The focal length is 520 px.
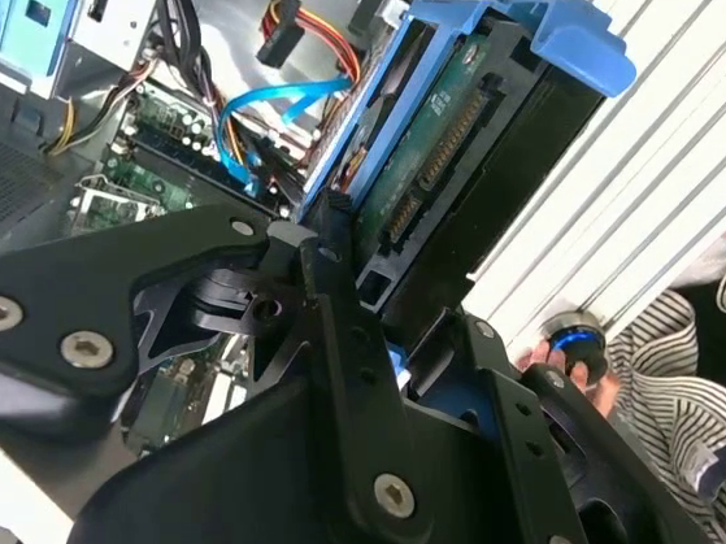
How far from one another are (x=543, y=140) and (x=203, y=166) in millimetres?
359

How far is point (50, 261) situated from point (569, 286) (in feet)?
1.740

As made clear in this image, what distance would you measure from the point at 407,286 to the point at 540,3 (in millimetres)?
69

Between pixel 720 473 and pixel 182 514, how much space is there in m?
0.826

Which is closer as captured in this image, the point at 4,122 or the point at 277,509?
the point at 277,509

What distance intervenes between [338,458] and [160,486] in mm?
22

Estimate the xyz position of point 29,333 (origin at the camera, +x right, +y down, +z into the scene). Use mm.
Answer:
(-42, 8, 63)

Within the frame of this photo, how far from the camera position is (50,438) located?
62 mm

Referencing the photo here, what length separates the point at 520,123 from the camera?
11.1 centimetres

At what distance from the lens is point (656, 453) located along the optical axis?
0.819m

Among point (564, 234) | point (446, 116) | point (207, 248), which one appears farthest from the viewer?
point (564, 234)

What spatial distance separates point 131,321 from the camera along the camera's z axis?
0.073m

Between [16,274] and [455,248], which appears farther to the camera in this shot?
[455,248]

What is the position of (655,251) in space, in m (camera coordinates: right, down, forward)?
(0.290, -0.021, 0.519)

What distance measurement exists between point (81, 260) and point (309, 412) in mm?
43

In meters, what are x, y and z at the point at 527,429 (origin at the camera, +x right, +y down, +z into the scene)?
(0.028, 0.027, 0.090)

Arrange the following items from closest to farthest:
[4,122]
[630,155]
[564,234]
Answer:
[4,122] → [630,155] → [564,234]

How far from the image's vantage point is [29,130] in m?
0.429

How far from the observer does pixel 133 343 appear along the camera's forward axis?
0.229ft

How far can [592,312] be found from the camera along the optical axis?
55.5 centimetres

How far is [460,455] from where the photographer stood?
86 millimetres

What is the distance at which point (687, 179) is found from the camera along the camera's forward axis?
1.582 feet

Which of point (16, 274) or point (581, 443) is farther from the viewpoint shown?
point (581, 443)
